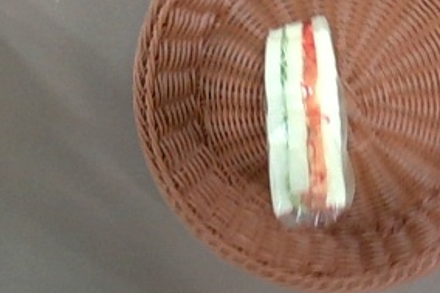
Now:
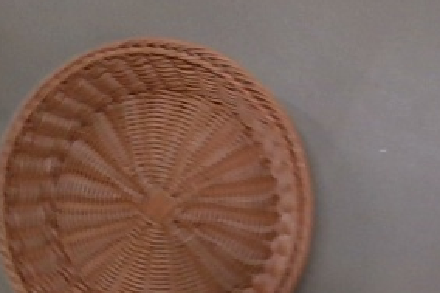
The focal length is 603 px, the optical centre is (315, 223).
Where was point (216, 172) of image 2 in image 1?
[412, 73]
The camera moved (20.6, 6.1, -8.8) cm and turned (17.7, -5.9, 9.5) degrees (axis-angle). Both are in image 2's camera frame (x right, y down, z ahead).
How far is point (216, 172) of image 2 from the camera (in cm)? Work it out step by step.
Match in image 1: (412, 73)
Lens distortion: small
Without the rotation = (412, 73) rotated by (-17.7, 5.9, -9.5) degrees = (462, 242)
Shift in x = 462 − 216 = 246 px
Pixels from centre = 462 − 315 = 147 px
Depth = (focal length × move right − pixels from centre × move ahead) ÷ shift = (603 × 20.6 − 147 × (-8.8)) ÷ 246 = (12421.8 − (-1293.6)) ÷ 246 = 13715.4 ÷ 246 = 55.8 cm
